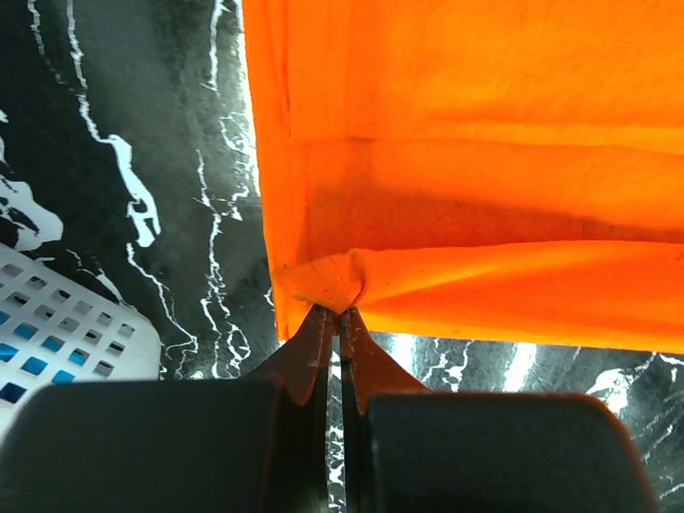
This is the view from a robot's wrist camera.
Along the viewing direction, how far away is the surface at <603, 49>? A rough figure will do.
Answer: Approximately 0.15 meters
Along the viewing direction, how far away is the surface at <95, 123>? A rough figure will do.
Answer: Approximately 0.16 meters
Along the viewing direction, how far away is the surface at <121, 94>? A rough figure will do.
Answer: Approximately 0.15 meters
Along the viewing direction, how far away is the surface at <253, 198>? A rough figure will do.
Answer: Approximately 0.18 meters
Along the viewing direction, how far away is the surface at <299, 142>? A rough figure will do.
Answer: Approximately 0.17 meters
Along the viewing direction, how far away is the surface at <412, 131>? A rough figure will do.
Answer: Approximately 0.17 meters
